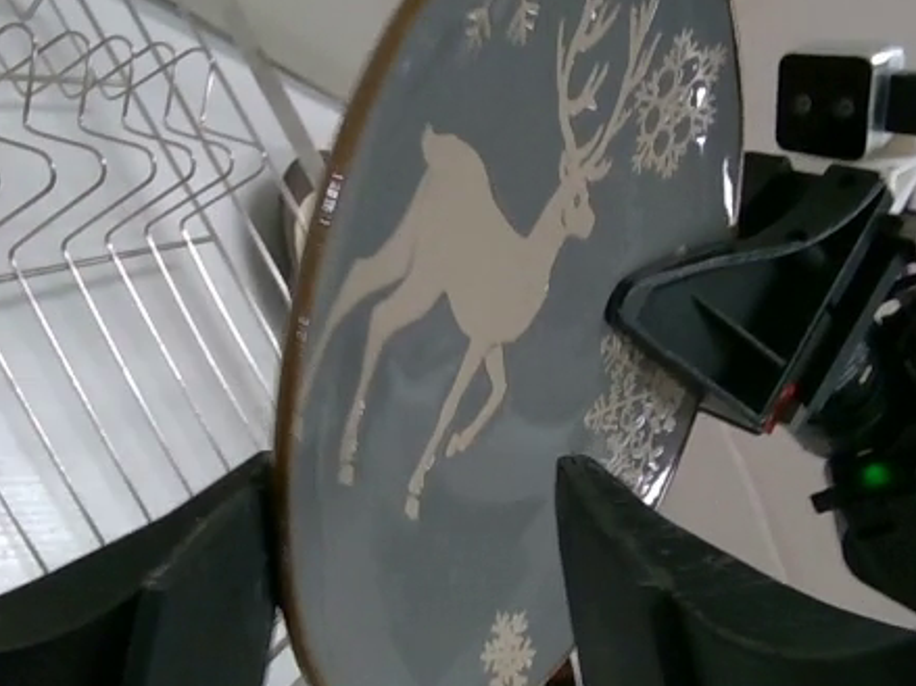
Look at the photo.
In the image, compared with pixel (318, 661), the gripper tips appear higher.
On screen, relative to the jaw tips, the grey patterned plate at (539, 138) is higher.
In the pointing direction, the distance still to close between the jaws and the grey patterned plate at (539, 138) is 7.9 centimeters.
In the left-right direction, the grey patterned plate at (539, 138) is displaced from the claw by 2.6 centimeters to the right.
